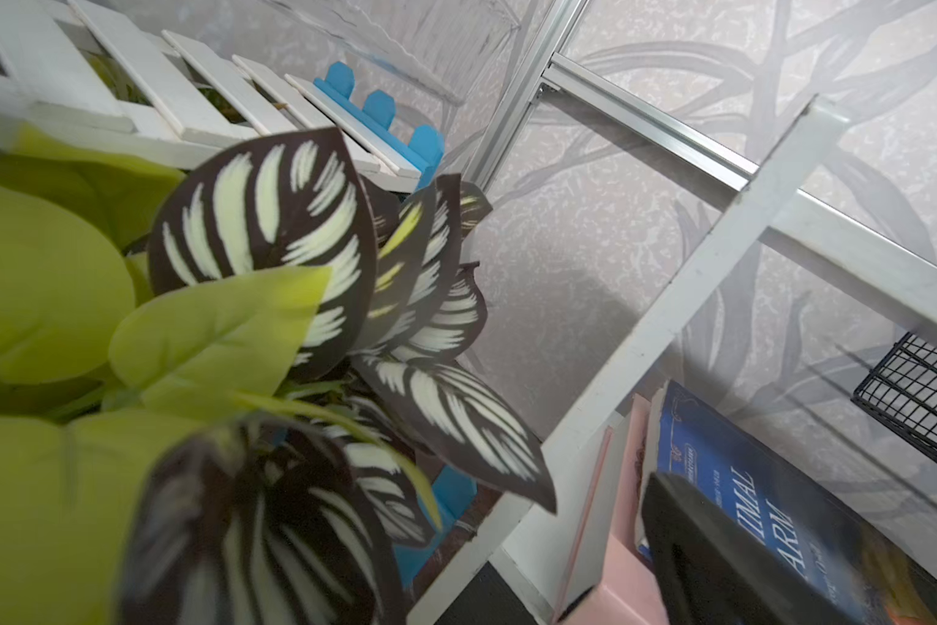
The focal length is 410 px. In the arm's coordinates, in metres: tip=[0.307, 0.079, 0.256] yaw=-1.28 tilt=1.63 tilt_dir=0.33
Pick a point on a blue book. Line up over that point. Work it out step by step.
Blue book: pixel (839, 553)
Where the gripper would land: (447, 494)
Offset right in the image ~ 0.242 m
Offset up in the image ~ 0.073 m (measured parallel to the ground, though from here the point appears below the landing spot)
Image right, in the arm's axes = (cos(yaw), sin(yaw)) = (cos(-1.28), sin(-1.28)) = (0.287, -0.958)
Image up, in the arm's axes = (-sin(yaw), cos(yaw)) = (0.958, 0.287)
Move = offset right * image right + offset up * image up = 0.242 * (0.287, -0.958) + 0.073 * (0.958, 0.287) = (0.139, -0.211) m
Goal = tip + move = (0.307, 0.079) + (0.139, -0.211) = (0.446, -0.132) m
Length of the move = sqrt(0.139**2 + (-0.211)**2) = 0.253 m
Lined up to begin with (within 0.02 m)? 0.253 >= 0.02, so no
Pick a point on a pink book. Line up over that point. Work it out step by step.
Pink book: pixel (623, 602)
Where the gripper would land: (447, 494)
Offset right in the image ~ 0.097 m
Offset up in the image ~ 0.025 m (measured parallel to the ground, though from here the point appears below the landing spot)
Image right, in the arm's axes = (cos(yaw), sin(yaw)) = (cos(-1.28), sin(-1.28)) = (0.287, -0.958)
Image up, in the arm's axes = (-sin(yaw), cos(yaw)) = (0.958, 0.287)
Move = offset right * image right + offset up * image up = 0.097 * (0.287, -0.958) + 0.025 * (0.958, 0.287) = (0.052, -0.086) m
Goal = tip + move = (0.307, 0.079) + (0.052, -0.086) = (0.359, -0.007) m
Length of the move = sqrt(0.052**2 + (-0.086)**2) = 0.100 m
Lined up to begin with (within 0.02 m)? 0.100 >= 0.02, so no
